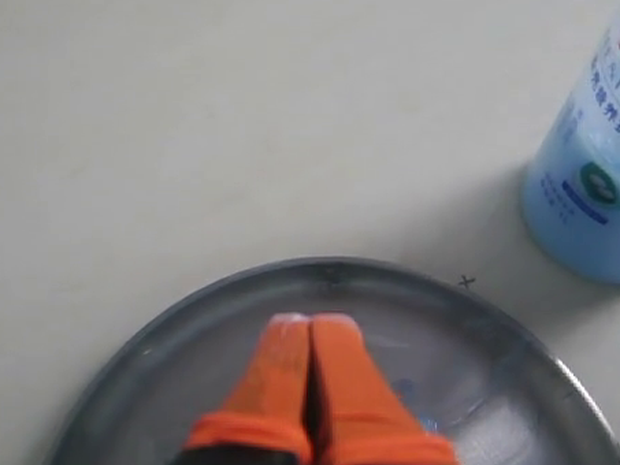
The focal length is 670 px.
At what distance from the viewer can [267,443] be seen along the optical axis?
0.079 m

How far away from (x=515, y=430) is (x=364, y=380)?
0.249 meters

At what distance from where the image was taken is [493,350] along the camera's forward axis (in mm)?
330

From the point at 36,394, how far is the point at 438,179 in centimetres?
23.3

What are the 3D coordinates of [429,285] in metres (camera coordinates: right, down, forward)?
(0.059, 0.026, 0.335)

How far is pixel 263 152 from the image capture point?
0.384 meters

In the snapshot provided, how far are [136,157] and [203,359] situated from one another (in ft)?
0.413

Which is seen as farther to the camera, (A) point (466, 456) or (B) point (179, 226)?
(B) point (179, 226)

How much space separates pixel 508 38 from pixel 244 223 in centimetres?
20.2

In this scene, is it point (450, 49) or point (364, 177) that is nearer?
point (364, 177)

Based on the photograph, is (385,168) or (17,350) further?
(385,168)

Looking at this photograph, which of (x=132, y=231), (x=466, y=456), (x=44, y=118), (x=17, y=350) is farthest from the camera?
(x=44, y=118)

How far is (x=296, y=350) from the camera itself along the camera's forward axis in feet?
0.340

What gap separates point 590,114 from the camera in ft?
0.884

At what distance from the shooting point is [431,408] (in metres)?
0.323

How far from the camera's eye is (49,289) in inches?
13.88

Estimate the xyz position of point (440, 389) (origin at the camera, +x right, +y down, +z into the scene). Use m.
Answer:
(0.062, 0.074, 0.326)

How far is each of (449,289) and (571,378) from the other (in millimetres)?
67

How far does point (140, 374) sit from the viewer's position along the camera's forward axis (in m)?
0.325

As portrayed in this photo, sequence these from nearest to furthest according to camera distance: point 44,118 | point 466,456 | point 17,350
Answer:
point 466,456, point 17,350, point 44,118

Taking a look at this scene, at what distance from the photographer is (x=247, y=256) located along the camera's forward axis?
1.173 ft

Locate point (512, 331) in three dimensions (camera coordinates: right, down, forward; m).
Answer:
(0.097, 0.047, 0.326)

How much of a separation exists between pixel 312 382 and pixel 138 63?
0.351 m
